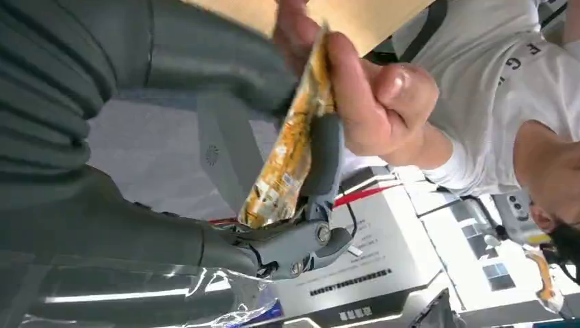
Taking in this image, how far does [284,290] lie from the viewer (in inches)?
243.10

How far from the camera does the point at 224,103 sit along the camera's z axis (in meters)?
1.400

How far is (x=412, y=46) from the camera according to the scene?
781 mm

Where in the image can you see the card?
(287, 151)
